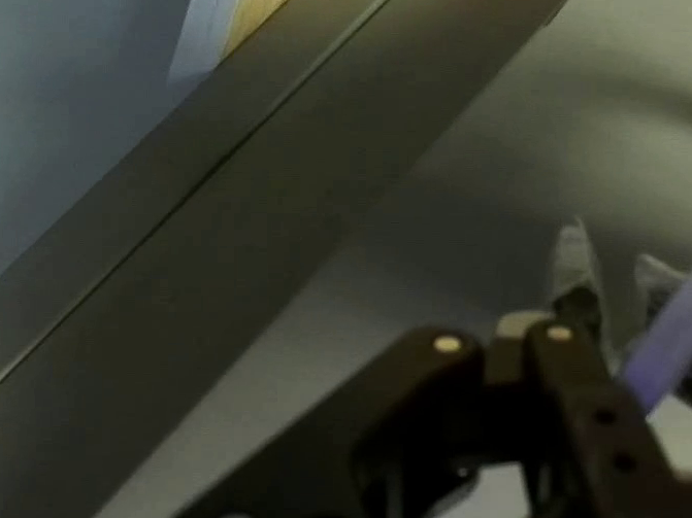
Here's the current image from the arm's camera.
Question: Let me know the depth of the spot at pixel x=222, y=298.
A. 96.3cm
B. 13.4cm
C. 49.9cm
D. 25.9cm
Answer: D

Question: Tell me the distance from the camera to the spot at pixel x=244, y=154.
A. 28.6cm
B. 59.9cm
Answer: A

Question: hey which is further back, the spot at pixel x=418, y=10 or the spot at pixel x=414, y=383
A. the spot at pixel x=418, y=10
B. the spot at pixel x=414, y=383
Answer: A

Question: The spot at pixel x=380, y=329 — depth?
A. 38.0cm
B. 22.3cm
Answer: B

Question: What's the distance to the spot at pixel x=481, y=71 from the camera position?
A. 14.9cm
B. 47.4cm
C. 26.6cm
Answer: C

Question: Please estimate how far the spot at pixel x=244, y=154 lies from the spot at pixel x=414, y=383.
A. 68.7cm
B. 18.9cm
C. 9.9cm
D. 36.0cm
Answer: B

Question: If I'm looking through this camera, how far away is the spot at pixel x=108, y=357?
A. 26.4cm
B. 12.8cm
Answer: A

